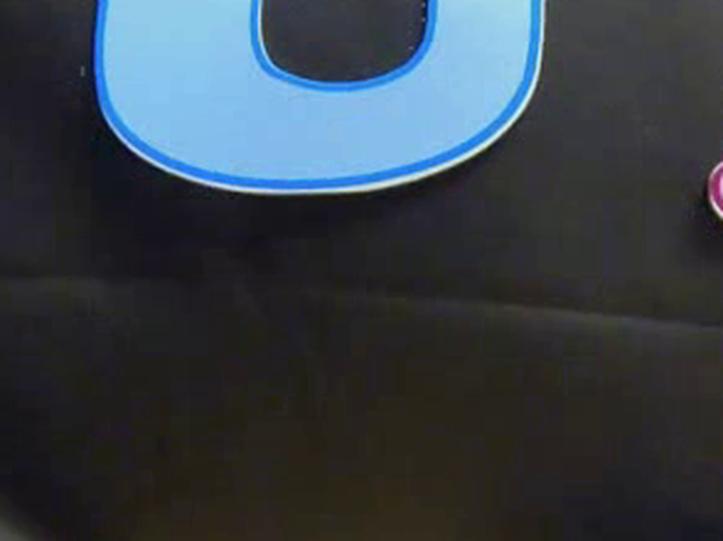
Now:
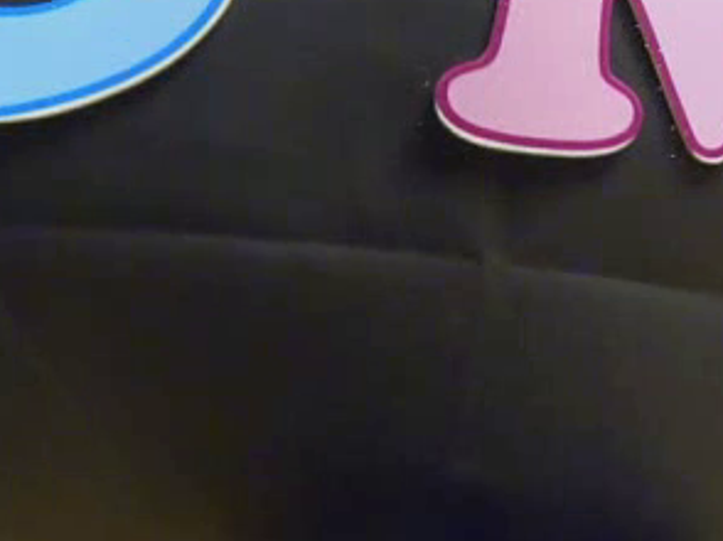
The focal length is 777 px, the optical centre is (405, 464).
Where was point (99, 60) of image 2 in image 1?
[419, 140]
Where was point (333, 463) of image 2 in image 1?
[610, 503]
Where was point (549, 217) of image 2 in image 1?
out of view
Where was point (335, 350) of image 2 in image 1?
[622, 405]
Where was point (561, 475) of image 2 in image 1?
out of view
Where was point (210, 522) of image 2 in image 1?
out of view
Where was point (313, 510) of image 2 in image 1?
out of view
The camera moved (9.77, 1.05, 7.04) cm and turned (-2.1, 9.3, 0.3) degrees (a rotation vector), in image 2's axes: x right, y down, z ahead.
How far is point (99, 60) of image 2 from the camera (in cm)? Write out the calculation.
Same point in image 1: (419, 140)
Lens distortion: too large to triangulate
Estimated depth ≈ 33.2 cm
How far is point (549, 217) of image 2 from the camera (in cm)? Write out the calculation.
Same point in image 1: out of view, so can't triangulate
Estimated depth ≈ 40.3 cm
